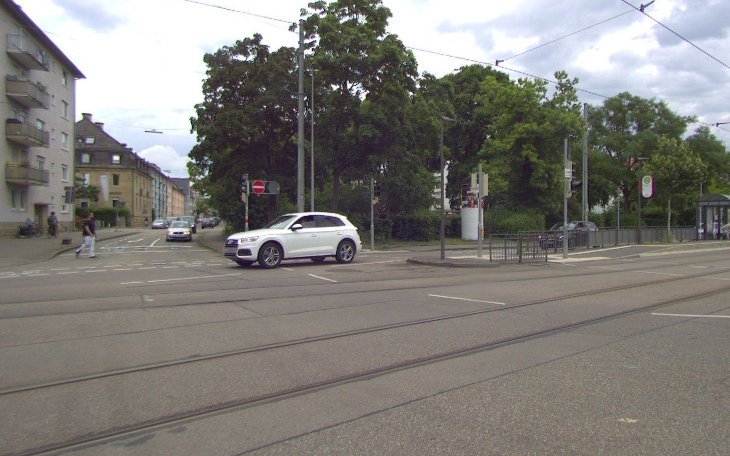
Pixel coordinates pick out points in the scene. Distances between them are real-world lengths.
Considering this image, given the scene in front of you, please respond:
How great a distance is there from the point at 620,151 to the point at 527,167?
19.0 metres

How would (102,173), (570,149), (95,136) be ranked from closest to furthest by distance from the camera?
(570,149)
(102,173)
(95,136)

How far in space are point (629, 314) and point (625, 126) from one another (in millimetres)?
47798

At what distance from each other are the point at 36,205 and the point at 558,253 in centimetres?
4044

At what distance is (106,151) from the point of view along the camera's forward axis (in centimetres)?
7615

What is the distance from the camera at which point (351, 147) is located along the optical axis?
23.0 metres

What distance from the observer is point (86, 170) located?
75.1 metres

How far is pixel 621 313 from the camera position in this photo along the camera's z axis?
7.23 m

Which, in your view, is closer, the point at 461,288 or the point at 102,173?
the point at 461,288

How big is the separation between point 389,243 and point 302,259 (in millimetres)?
9945

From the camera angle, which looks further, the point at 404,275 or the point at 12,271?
the point at 12,271

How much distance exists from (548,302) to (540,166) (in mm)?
27327

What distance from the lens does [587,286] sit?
9.96 meters

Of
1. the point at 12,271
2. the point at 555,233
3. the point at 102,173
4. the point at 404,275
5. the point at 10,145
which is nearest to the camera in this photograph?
the point at 404,275

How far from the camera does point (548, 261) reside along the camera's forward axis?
15.2 metres

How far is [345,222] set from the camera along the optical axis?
51.5 ft

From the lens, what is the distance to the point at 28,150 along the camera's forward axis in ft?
118

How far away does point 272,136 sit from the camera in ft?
92.9

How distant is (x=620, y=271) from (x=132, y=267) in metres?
13.6

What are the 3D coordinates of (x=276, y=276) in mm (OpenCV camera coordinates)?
(-2081, 1100, 10981)

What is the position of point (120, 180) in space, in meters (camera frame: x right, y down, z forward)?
(-40.57, -7.54, 76.50)

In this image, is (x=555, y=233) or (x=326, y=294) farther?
(x=555, y=233)

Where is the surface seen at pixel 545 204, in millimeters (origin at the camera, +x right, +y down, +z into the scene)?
(13875, -1725, 35716)
